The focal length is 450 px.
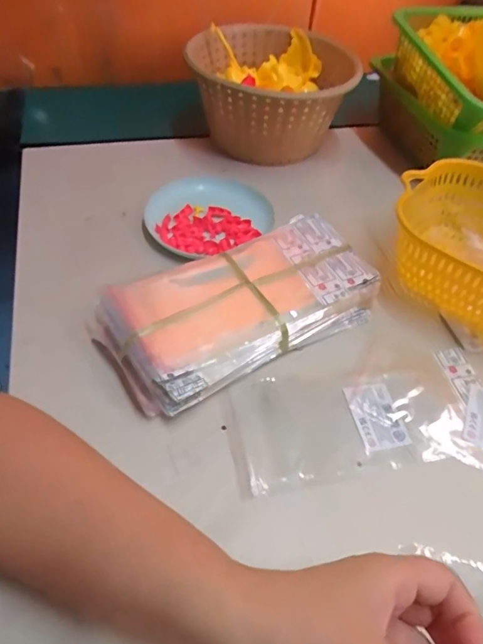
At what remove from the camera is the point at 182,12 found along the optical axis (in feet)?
2.351

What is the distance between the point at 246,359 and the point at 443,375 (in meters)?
0.185

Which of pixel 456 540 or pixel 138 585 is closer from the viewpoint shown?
pixel 138 585

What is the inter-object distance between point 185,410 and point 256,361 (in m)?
0.074

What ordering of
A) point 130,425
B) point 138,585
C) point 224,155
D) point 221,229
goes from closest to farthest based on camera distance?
1. point 138,585
2. point 130,425
3. point 221,229
4. point 224,155

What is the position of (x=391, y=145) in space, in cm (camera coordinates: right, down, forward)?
(24.3, -28.6, 72.3)

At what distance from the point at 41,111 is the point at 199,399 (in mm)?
640

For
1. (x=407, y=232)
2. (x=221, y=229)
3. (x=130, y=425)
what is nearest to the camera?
(x=130, y=425)

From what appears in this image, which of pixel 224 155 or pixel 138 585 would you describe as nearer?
pixel 138 585

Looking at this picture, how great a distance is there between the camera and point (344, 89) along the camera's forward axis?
546 mm

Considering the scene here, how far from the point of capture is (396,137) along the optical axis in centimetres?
71.4

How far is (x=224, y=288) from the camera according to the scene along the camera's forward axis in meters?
0.414

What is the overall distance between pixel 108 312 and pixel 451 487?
32.2 centimetres

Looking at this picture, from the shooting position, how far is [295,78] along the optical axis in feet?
2.057

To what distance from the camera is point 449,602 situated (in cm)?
23.4

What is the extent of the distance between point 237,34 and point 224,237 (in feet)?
1.132

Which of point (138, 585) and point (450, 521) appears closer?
point (138, 585)

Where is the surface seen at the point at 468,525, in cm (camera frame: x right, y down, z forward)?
(16.7, 14.9, 32.8)

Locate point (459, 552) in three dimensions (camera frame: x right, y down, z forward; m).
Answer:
(0.153, 0.162, 0.314)

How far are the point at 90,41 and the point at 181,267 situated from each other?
49.4 centimetres

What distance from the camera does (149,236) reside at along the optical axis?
1.657 feet

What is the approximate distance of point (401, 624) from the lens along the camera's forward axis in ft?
0.808

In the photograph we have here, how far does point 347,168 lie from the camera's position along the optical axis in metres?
0.600
